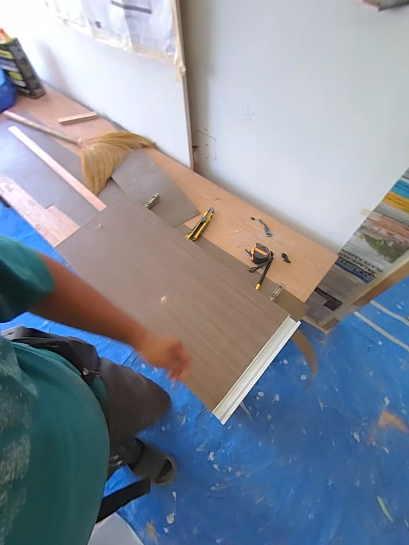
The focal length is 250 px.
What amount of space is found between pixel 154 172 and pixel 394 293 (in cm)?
144.1

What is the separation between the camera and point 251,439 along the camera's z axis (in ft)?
3.632

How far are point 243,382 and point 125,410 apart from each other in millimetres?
281

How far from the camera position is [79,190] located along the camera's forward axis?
3.315ft

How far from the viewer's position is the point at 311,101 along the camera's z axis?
0.805m

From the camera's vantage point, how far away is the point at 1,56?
1.298 meters

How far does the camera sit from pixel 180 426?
1.133 metres

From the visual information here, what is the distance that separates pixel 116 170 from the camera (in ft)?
3.340

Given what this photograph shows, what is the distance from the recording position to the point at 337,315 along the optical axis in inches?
45.55

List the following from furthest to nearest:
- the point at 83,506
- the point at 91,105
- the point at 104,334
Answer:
the point at 91,105
the point at 104,334
the point at 83,506

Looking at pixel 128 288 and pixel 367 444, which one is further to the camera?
pixel 367 444

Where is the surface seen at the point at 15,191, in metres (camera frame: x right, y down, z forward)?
(-0.792, -0.339, 1.043)

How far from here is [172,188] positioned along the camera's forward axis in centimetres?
97.2

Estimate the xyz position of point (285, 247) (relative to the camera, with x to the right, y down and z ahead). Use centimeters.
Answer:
(27.3, -8.4, 84.2)

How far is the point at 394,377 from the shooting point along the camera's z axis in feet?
3.997

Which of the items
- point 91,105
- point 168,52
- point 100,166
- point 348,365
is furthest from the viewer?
point 91,105

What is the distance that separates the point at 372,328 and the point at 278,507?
95.1 cm

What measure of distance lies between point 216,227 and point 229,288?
0.853 feet

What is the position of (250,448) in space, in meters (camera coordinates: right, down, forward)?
(0.204, 0.775, 1.094)

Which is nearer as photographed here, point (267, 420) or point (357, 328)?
point (267, 420)

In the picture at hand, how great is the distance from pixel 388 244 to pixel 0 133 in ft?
5.933

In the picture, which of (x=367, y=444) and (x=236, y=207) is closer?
(x=236, y=207)

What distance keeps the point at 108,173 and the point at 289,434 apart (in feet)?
4.552
